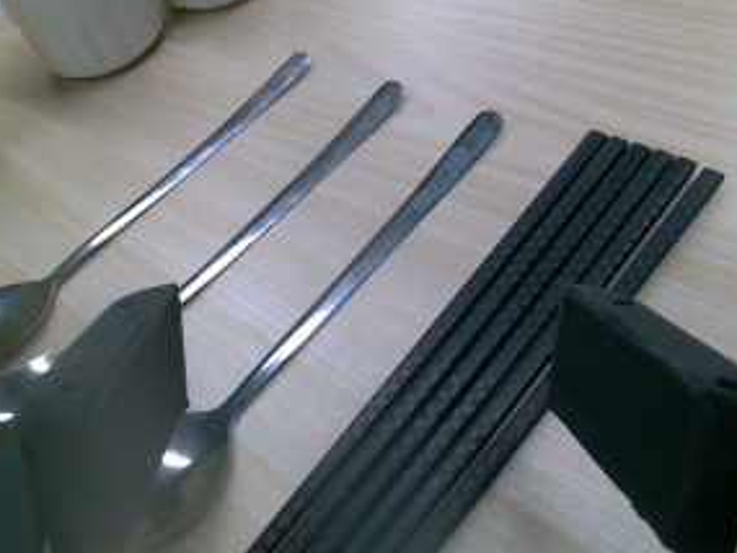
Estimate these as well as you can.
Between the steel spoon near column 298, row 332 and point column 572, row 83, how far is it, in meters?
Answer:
0.132m.
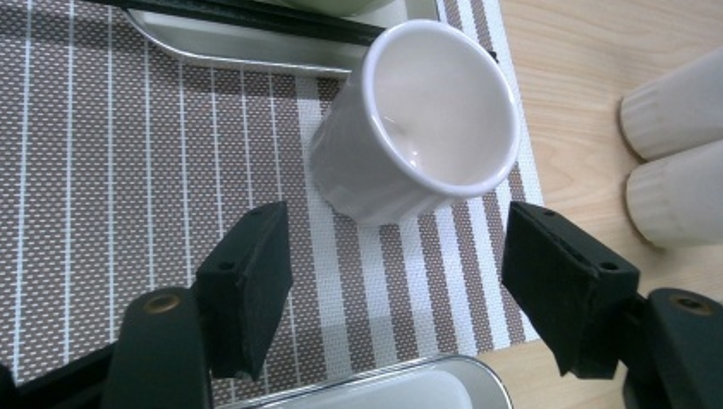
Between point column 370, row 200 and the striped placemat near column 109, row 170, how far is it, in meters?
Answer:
0.101m.
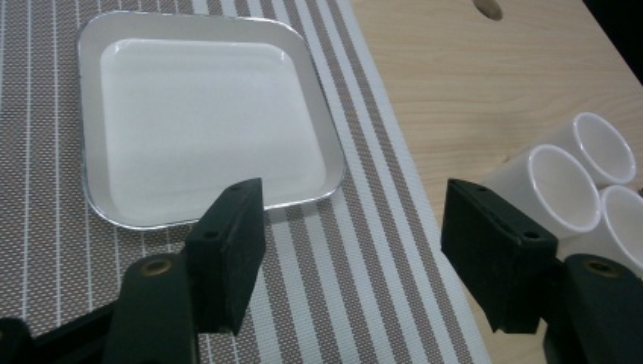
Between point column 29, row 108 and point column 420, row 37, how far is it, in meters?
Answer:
0.334m.
